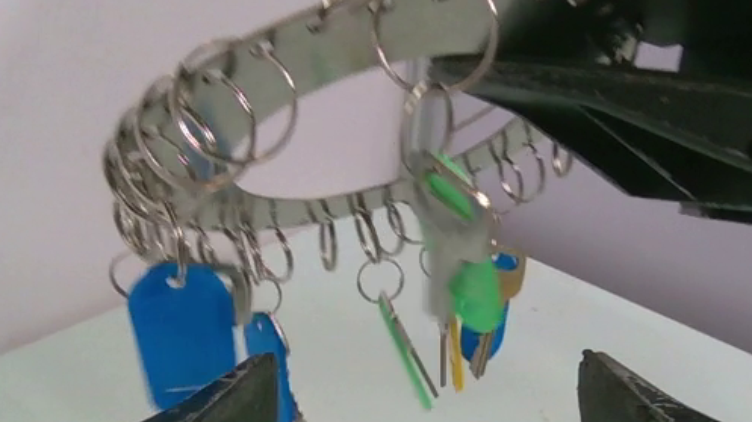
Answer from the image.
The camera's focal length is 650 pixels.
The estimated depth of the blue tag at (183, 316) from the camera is 14.9 centimetres.
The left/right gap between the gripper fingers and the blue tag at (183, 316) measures 5.6 centimetres to the left.
